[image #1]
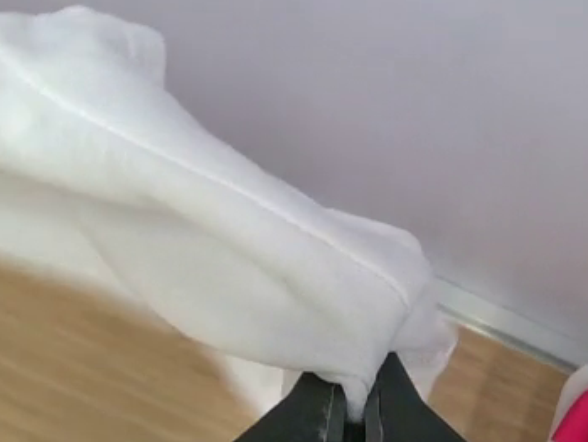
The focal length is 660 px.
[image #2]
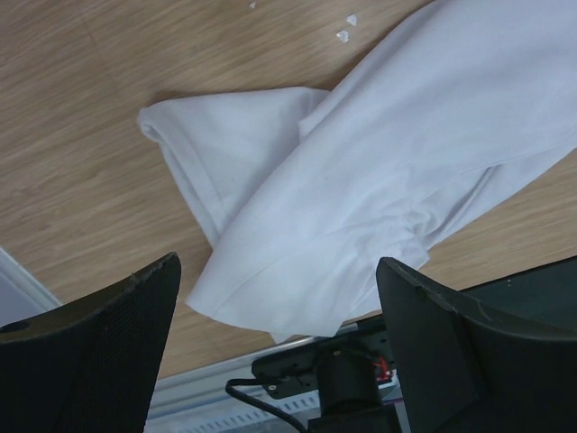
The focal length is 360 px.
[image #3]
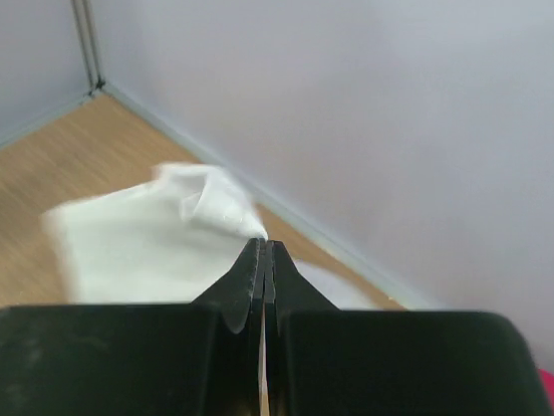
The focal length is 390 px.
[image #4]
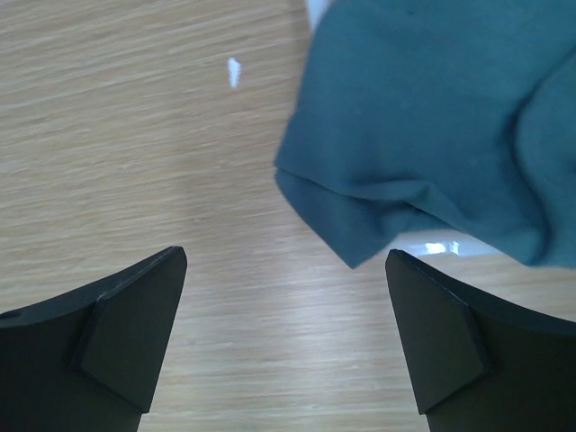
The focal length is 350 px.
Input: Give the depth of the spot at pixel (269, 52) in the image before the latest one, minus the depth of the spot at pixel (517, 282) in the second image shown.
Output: 0.256 m
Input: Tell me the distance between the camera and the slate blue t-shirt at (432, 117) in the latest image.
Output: 0.217 m
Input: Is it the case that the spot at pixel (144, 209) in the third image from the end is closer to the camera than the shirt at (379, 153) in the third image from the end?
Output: no
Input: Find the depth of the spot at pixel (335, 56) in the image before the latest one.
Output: 0.539 m
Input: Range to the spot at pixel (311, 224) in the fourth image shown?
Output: 0.212 m
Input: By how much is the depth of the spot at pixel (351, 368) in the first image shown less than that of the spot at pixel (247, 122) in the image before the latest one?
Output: 0.609 m
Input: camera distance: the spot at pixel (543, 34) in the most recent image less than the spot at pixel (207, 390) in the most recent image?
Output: yes
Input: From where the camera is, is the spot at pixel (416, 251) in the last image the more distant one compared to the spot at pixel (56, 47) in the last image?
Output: no
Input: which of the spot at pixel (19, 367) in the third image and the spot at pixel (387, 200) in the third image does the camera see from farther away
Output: the spot at pixel (387, 200) in the third image
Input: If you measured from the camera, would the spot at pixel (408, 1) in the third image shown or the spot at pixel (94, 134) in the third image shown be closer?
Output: the spot at pixel (408, 1) in the third image shown
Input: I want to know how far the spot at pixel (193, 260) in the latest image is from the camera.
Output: 0.359 m
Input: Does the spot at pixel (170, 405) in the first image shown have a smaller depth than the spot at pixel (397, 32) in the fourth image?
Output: no
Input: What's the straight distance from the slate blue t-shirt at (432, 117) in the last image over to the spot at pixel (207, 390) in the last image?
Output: 0.330 m
